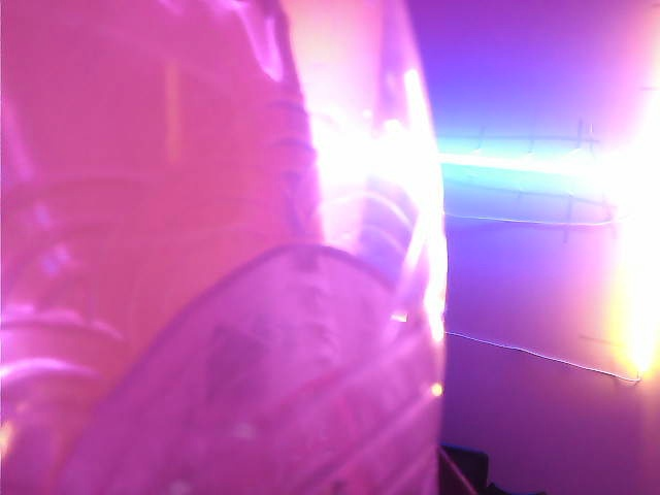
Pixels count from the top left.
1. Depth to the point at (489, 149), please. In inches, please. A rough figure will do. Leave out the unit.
65
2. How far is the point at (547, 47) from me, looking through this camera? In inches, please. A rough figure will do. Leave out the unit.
62
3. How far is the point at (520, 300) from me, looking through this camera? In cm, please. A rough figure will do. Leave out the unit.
161
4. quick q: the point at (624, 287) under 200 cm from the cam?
Yes
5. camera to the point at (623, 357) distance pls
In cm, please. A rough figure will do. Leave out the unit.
150
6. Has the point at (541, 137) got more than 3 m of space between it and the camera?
No
